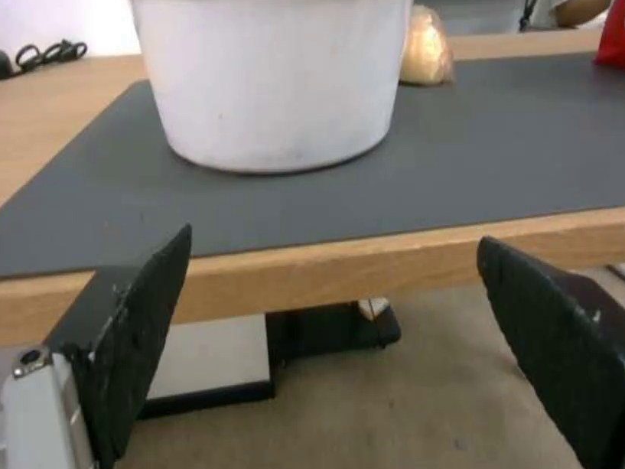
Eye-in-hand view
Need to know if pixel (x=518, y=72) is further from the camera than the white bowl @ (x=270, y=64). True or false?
True

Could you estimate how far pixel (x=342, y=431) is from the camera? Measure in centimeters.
102.9

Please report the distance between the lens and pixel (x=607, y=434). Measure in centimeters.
7.7

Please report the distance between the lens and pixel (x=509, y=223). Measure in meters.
0.221

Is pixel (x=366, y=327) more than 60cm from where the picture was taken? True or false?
True

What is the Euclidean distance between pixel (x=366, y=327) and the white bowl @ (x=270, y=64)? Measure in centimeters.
109.3

